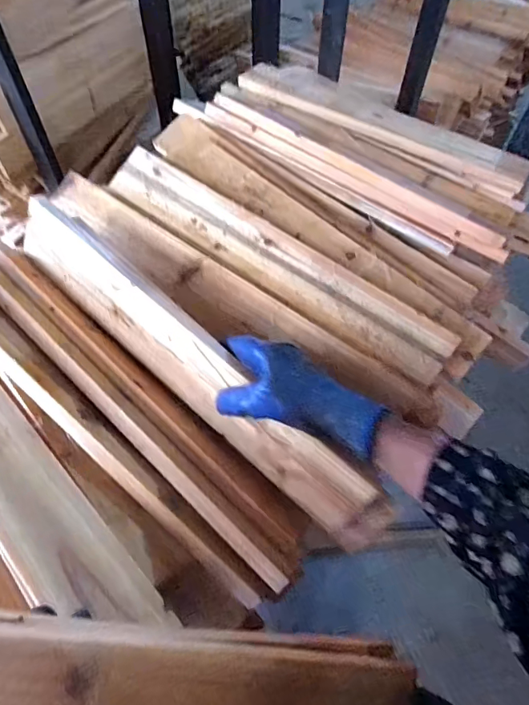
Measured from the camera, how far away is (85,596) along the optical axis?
0.355 metres

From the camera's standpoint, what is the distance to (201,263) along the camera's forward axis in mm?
569

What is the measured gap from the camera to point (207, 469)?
1.506 feet

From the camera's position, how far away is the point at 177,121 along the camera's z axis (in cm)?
70.2

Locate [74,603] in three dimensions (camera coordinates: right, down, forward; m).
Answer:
(-0.146, 0.193, 0.350)

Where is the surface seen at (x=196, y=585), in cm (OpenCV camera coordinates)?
(-6.8, 23.3, 45.7)

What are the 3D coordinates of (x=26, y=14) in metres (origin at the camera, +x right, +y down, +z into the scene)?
(-0.429, -0.611, 0.825)

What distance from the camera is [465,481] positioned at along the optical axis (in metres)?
0.345

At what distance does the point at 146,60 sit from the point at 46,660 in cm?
120.6

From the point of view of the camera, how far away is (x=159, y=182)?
0.619 meters

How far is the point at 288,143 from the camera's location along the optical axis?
0.678m

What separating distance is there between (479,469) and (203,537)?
24.7cm

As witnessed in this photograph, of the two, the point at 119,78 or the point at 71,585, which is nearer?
the point at 71,585

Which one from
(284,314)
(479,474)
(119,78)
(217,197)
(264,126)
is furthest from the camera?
(119,78)

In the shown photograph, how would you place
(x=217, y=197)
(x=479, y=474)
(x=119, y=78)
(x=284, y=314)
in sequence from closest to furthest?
(x=479, y=474) → (x=284, y=314) → (x=217, y=197) → (x=119, y=78)

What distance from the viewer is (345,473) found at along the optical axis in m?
0.418

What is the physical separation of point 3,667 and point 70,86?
1.074 meters

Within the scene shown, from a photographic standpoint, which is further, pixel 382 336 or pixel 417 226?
pixel 417 226

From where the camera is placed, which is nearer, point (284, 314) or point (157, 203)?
point (284, 314)

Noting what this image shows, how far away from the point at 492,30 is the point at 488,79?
23.1cm

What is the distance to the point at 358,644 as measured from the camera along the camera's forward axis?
1.121 ft

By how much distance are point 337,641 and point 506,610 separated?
122 mm

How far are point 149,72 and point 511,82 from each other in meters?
1.062
